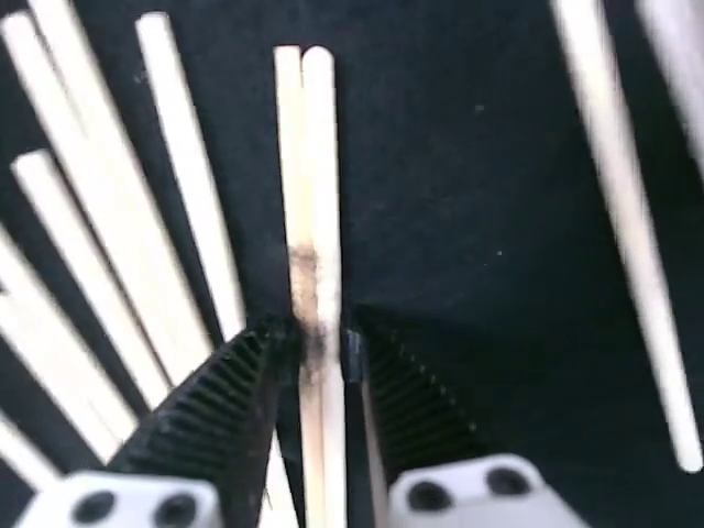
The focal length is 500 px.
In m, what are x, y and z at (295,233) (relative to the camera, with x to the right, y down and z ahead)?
(-0.011, -0.005, 0.109)

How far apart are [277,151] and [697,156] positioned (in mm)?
84

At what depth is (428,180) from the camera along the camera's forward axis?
10.3cm

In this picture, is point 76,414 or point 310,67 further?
point 76,414

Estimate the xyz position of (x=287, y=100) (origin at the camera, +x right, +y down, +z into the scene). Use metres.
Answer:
(-0.011, -0.030, 0.097)

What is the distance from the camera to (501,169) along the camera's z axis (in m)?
0.101

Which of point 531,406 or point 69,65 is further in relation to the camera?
point 531,406

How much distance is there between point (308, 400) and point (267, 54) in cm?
8.4

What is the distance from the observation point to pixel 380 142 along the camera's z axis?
0.100m

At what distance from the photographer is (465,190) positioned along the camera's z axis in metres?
0.104

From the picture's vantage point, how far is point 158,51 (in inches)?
3.68

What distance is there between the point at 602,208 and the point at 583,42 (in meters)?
0.033

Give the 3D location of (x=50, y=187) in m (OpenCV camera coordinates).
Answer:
(-0.063, -0.015, 0.106)

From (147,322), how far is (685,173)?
4.81 inches

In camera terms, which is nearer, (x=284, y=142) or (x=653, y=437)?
(x=284, y=142)

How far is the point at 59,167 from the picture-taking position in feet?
0.342

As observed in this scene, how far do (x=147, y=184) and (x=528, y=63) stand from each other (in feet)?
0.259

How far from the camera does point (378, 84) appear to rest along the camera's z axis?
0.311ft

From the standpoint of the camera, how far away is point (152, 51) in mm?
94

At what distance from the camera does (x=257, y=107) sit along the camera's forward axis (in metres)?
0.098

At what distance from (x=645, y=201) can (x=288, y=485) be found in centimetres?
11.7
